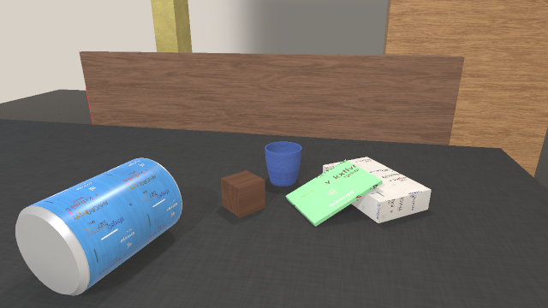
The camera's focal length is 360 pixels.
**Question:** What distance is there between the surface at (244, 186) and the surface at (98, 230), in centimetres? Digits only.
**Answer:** 15

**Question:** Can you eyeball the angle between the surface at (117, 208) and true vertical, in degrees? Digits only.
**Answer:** 39

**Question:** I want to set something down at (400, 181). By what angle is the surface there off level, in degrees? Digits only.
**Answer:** 0

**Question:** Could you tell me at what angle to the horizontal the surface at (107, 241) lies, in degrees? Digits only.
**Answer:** 79

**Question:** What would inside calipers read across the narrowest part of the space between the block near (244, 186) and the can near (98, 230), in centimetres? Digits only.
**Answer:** 6

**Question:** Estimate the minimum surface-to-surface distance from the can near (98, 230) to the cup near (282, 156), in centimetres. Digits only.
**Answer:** 13

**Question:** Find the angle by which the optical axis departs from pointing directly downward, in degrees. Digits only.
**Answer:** 69

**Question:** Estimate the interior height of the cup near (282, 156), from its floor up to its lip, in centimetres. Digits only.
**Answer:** 4

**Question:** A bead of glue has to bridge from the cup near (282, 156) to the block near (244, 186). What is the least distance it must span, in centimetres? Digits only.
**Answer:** 4

